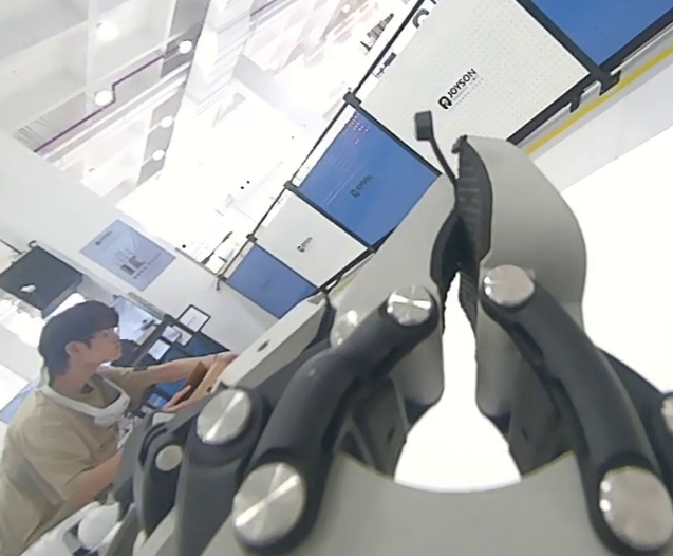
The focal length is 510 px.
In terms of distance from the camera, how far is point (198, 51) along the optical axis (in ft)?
26.48

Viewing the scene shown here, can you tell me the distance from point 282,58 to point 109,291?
4736 mm

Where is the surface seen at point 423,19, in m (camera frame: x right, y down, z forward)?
(0.467, -1.412, 2.365)

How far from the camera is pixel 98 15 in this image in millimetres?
6976

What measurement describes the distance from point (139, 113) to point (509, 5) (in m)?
7.45

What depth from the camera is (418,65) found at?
2.58m

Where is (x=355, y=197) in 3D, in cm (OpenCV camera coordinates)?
(19.0, -63.8, 368.9)

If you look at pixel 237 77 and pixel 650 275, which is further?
pixel 237 77

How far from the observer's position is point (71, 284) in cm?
540.0

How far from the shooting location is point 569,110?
7.597 feet

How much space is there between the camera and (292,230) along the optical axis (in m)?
4.34

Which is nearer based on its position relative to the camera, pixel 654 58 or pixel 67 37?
pixel 654 58

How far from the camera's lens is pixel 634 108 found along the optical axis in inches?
67.44

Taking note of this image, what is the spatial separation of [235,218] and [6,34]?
3.47 m

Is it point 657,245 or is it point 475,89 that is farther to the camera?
point 475,89

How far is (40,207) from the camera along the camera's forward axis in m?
5.53

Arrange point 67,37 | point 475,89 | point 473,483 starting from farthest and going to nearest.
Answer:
point 67,37 → point 475,89 → point 473,483

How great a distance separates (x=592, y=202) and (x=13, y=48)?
8.00 m

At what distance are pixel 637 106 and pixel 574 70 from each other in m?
0.59

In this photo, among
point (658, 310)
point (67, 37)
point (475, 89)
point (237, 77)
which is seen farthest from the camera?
point (237, 77)

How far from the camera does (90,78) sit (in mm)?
7728

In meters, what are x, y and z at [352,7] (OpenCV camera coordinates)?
(0.278, -4.830, 7.976)

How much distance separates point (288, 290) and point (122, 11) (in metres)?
5.11
